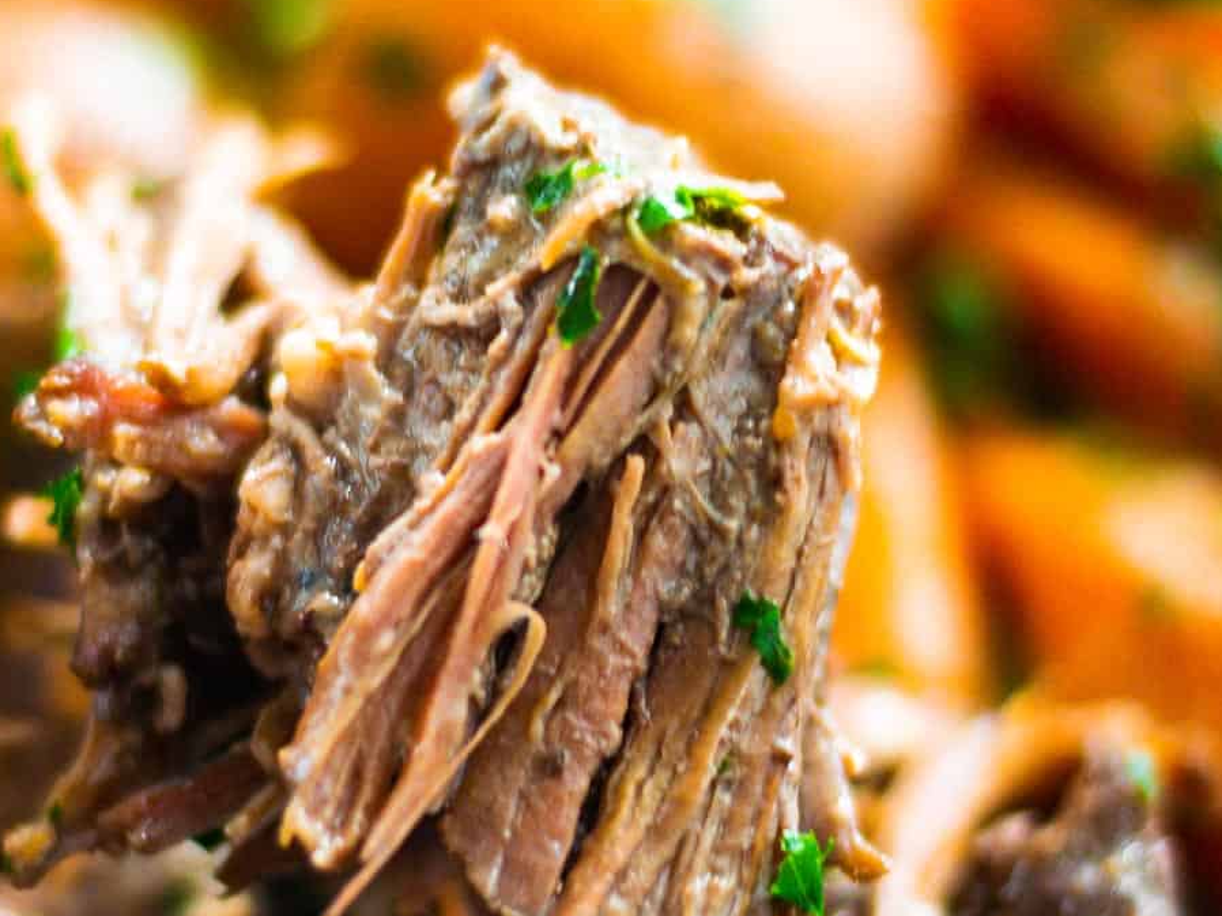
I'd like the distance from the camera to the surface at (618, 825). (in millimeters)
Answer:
Approx. 248 millimeters.
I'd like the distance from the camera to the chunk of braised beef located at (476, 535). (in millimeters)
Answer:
Approx. 243 millimeters.
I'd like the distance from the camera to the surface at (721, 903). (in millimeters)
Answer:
Approx. 250 millimeters.
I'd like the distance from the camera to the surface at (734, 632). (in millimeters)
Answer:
Approx. 248 millimeters.
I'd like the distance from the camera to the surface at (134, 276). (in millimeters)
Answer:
Approx. 271 millimeters.
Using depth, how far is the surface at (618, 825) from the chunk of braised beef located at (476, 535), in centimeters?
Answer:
Approx. 2.2 centimeters.
